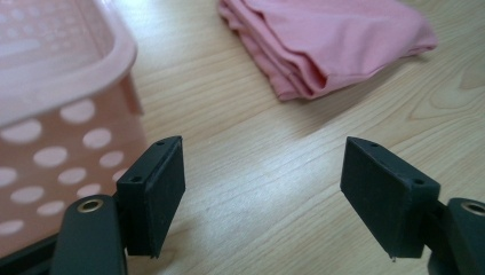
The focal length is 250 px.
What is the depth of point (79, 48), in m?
0.20
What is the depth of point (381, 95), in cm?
19.5
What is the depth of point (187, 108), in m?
0.17
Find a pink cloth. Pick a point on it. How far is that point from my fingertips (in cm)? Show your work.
Where the fingertips would meet: at (263, 154), depth ≈ 11.4 cm
Pink cloth: at (320, 42), depth ≈ 17.5 cm
Forward = object depth - fingertip depth = 17.5 - 11.4 = 6.1 cm
Right of the fingertips ≈ 4.6 cm
Down from the fingertips ≈ -7.4 cm
Straight-line distance = sqrt(forward^2 + right^2 + down^2) = sqrt(6.1^2 + 4.6^2 + (-7.4)^2) = 10.6 cm
